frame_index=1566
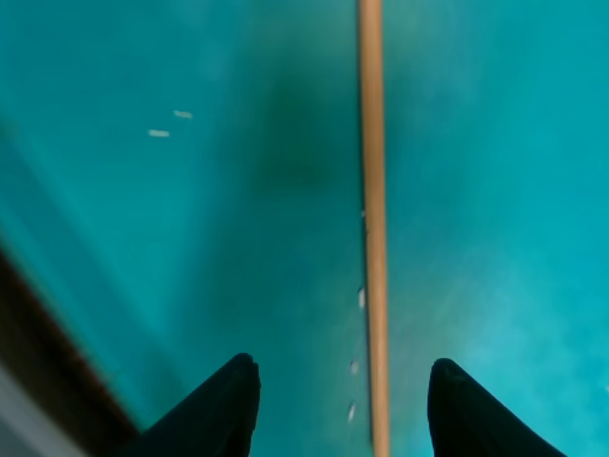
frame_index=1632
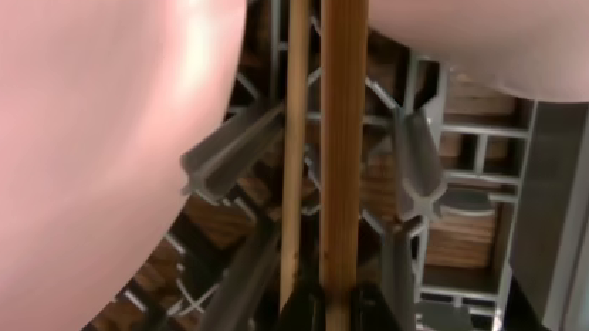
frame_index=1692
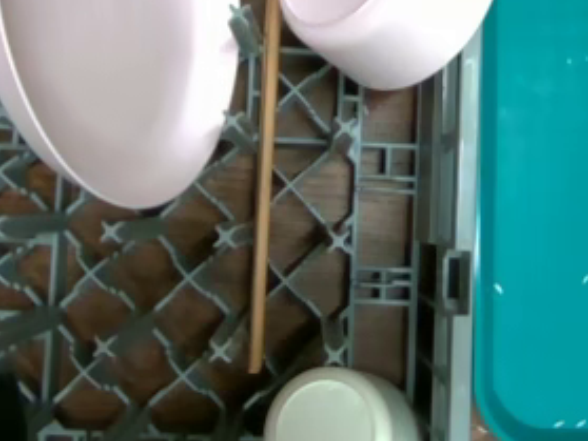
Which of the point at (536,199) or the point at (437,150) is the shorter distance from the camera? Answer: point at (437,150)
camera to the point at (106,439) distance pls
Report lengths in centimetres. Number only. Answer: 38.8
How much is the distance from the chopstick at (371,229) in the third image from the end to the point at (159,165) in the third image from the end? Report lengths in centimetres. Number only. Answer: 7.1
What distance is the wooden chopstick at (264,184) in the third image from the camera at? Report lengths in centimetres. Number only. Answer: 37.7
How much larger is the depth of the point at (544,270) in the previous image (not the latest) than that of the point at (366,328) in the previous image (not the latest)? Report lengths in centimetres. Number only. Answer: 7.6
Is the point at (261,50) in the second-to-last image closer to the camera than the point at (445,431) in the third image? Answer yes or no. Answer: yes
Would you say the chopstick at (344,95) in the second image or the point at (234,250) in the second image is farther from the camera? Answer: point at (234,250) in the second image
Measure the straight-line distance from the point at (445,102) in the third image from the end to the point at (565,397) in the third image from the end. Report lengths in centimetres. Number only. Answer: 12.4
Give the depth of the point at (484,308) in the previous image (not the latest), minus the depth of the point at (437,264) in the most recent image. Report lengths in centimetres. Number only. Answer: -16.0
